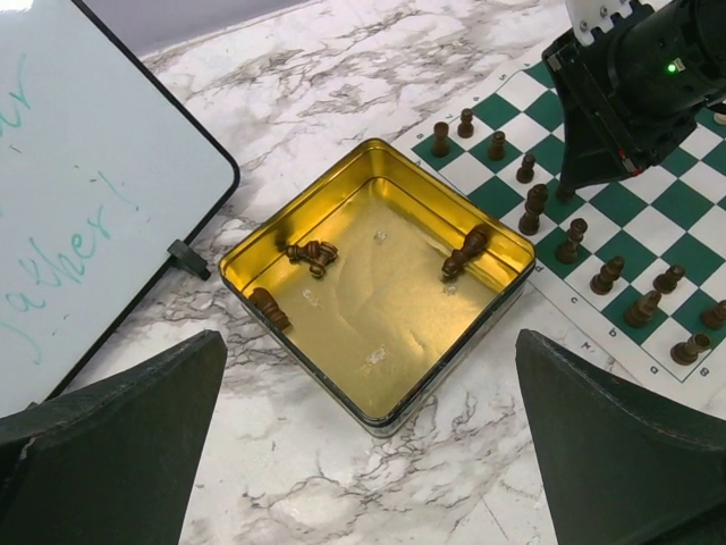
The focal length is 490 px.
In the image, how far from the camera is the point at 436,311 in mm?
383

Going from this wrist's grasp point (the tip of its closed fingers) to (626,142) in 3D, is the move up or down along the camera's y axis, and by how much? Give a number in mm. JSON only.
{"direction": "up", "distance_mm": 101}

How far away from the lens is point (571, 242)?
1.229 feet

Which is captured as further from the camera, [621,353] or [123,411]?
[621,353]

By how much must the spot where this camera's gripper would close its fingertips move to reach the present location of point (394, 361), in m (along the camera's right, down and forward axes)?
(0.022, 0.046, 0.218)

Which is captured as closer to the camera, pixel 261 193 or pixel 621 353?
pixel 621 353

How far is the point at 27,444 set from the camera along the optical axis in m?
0.071

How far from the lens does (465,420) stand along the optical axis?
0.343m

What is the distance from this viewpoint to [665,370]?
342 millimetres

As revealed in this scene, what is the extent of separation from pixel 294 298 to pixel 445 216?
5.56 inches

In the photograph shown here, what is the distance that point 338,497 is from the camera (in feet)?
1.081

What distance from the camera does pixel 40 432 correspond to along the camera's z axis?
7.6 cm

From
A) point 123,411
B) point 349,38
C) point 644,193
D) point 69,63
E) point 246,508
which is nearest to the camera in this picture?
point 123,411

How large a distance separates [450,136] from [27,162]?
0.338m

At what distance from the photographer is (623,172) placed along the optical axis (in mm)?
313

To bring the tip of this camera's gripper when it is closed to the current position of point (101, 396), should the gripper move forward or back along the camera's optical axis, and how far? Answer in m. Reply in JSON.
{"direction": "back", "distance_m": 0.054}

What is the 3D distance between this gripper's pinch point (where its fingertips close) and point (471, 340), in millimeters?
201

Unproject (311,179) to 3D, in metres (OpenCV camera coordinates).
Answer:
(-0.047, -0.086, 0.461)

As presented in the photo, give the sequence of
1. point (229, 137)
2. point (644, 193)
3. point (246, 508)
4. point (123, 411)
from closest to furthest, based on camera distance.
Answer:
point (123, 411), point (246, 508), point (644, 193), point (229, 137)

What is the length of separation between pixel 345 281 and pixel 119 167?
191 millimetres

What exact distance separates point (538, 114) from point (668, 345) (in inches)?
9.67

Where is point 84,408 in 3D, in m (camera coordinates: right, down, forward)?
(-0.049, 0.024, 0.089)

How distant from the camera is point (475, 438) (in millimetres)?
336

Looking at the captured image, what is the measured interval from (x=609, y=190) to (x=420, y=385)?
25.6 centimetres

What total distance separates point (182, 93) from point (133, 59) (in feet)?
0.524

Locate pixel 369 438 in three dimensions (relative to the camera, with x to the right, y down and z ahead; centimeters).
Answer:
(0.5, 11.7, 34.5)

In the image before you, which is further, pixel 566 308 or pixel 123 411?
pixel 566 308
